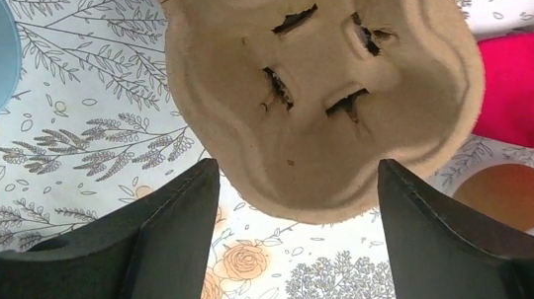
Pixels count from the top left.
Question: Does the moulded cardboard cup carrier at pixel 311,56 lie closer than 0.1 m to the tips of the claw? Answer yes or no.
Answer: Yes

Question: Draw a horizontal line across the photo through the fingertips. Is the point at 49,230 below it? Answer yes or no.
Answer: Yes

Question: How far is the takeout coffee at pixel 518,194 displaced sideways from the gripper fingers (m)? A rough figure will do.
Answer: Right: 0.10 m

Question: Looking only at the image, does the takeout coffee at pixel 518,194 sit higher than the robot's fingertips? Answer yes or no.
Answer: No

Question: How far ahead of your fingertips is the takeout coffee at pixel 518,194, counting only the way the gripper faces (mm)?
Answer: Around 16 mm

